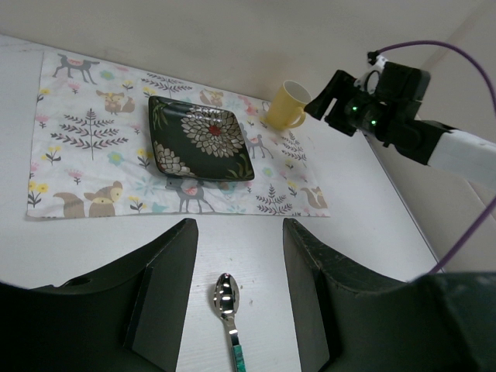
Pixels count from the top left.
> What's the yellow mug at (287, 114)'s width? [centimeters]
8.2 centimeters
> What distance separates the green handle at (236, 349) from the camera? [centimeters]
40.2 centimeters
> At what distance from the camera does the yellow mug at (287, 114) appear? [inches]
28.1 inches
